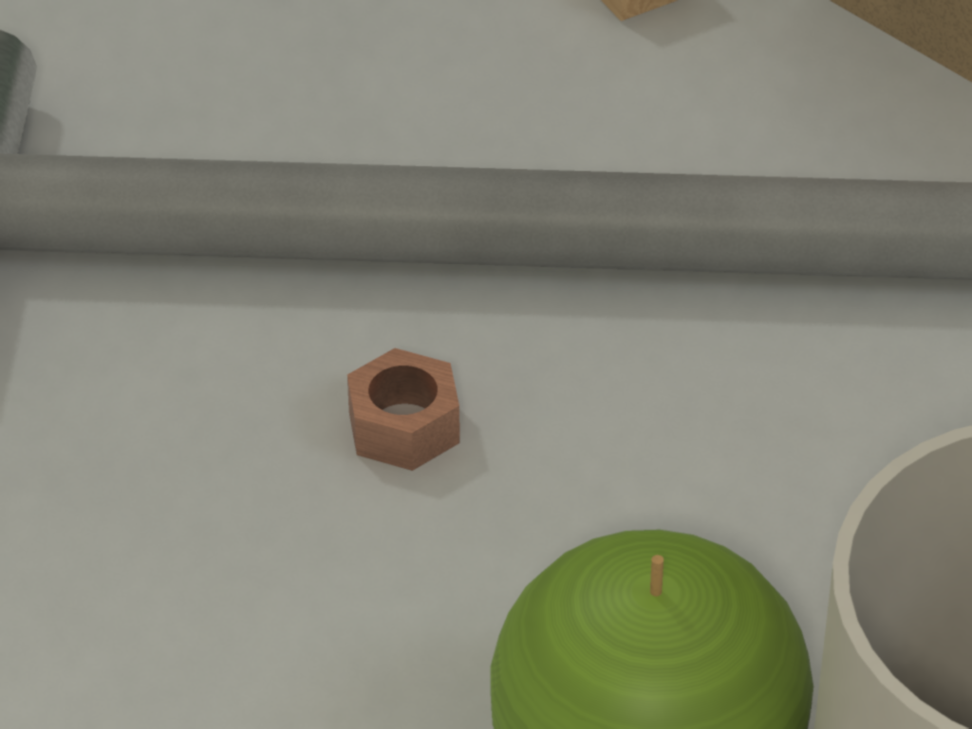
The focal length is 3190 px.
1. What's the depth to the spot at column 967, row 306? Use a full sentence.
The camera is separated from the spot at column 967, row 306 by 0.819 metres.
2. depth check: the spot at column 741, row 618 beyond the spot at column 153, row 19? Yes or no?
No.
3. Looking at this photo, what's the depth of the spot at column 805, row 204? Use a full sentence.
The camera depth at the spot at column 805, row 204 is 0.810 metres.
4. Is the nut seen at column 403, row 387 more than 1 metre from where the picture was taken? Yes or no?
No.
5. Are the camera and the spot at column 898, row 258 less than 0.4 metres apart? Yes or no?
No.
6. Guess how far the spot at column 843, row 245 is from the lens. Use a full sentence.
The spot at column 843, row 245 sits 0.810 metres from the camera.
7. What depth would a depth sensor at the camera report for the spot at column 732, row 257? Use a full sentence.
Along the camera's viewing axis, the spot at column 732, row 257 is 0.813 metres out.
